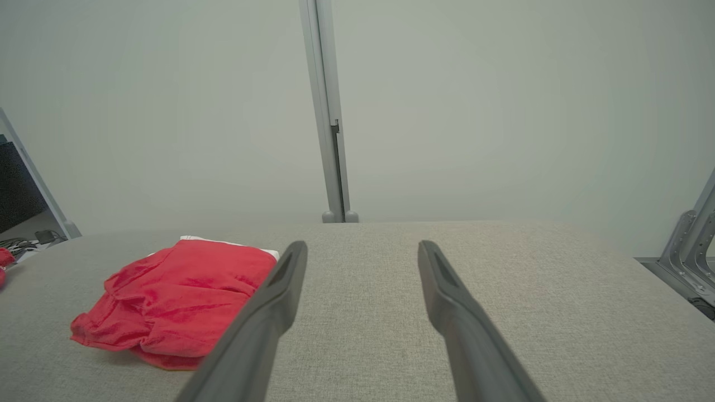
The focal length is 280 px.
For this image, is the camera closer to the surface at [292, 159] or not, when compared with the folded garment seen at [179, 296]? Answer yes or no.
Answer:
no
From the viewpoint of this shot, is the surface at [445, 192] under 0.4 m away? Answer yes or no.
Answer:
no
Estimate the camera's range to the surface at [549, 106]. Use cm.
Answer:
approx. 62.8 cm
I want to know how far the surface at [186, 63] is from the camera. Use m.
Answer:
approx. 0.669 m
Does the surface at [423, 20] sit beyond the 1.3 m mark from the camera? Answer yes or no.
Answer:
no
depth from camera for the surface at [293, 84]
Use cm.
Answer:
approx. 67.2 cm
